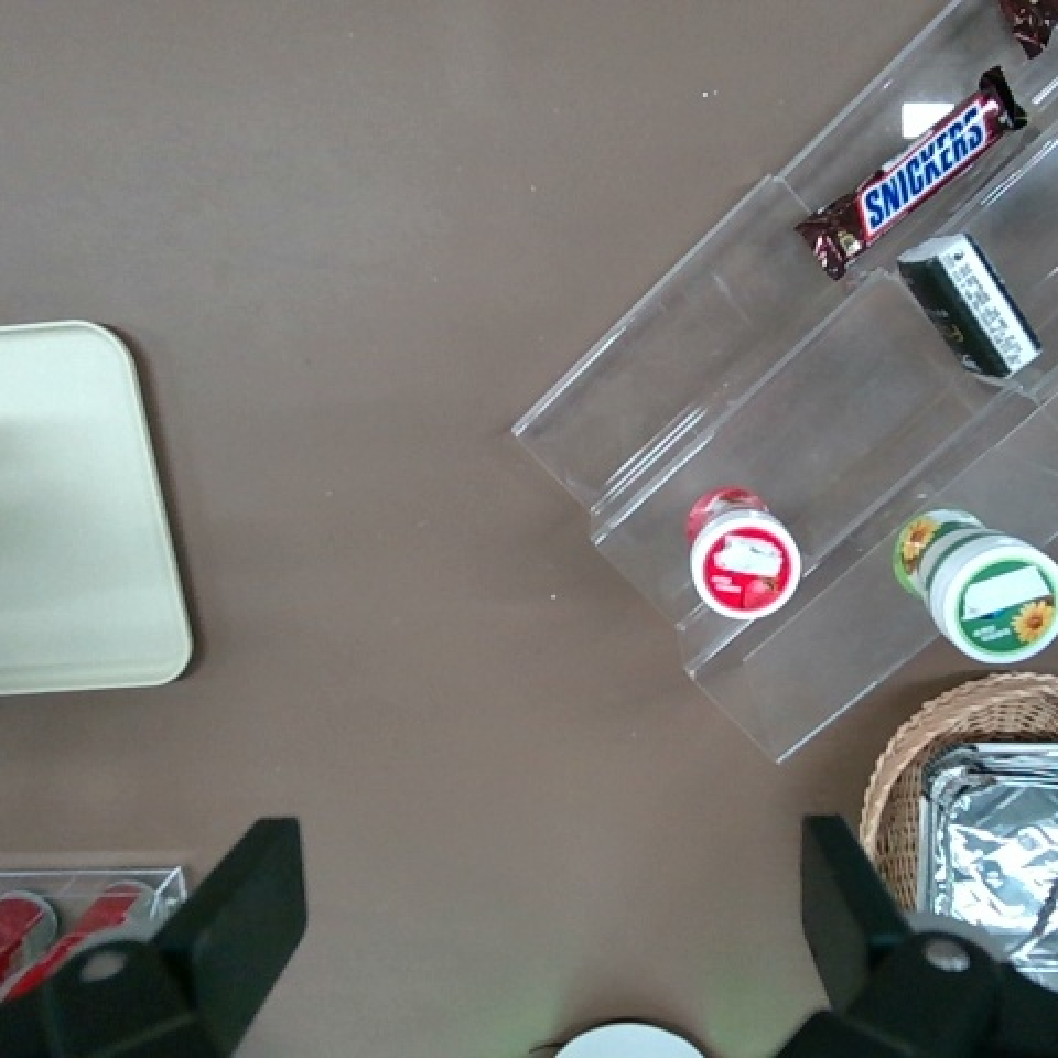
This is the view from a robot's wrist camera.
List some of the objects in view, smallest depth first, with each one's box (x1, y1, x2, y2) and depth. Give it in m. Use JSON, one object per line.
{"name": "red and white cup", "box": [688, 487, 802, 619], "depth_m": 0.386}
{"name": "small black box", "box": [897, 234, 1040, 377], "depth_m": 0.415}
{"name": "chocolate bar", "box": [796, 68, 1025, 278], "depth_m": 0.484}

